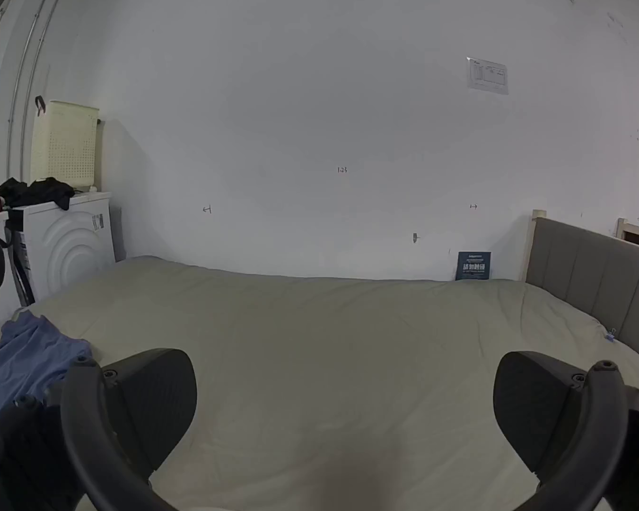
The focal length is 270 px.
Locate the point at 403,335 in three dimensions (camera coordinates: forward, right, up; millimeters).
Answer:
(708, 229, -228)

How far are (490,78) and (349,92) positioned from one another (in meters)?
0.684

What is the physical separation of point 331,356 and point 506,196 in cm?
106.0

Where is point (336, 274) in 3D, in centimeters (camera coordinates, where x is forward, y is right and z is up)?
(121.8, 7.4, -8.5)

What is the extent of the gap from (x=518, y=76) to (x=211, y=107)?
1505mm

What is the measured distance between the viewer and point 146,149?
1174mm

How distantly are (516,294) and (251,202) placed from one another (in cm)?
120.2

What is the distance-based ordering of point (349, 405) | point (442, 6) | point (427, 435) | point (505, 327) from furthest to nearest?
1. point (442, 6)
2. point (505, 327)
3. point (349, 405)
4. point (427, 435)

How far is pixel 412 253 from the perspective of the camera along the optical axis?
115.4 cm

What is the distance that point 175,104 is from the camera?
3.581 feet

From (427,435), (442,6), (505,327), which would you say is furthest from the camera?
(442,6)

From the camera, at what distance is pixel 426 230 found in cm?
111.8

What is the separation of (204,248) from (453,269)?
3.953 ft

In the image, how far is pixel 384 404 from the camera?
47.8cm

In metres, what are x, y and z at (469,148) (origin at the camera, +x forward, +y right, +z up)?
(0.993, 0.658, 0.461)

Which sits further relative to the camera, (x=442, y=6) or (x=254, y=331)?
(x=442, y=6)

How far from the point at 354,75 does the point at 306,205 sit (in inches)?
24.02

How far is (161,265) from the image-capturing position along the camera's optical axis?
3.792 feet

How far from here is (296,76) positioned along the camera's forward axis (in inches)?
39.30

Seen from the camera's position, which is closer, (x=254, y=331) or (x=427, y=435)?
(x=427, y=435)

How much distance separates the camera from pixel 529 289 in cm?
88.9

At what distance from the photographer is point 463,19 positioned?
0.800 metres

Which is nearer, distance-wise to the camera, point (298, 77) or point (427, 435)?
point (427, 435)
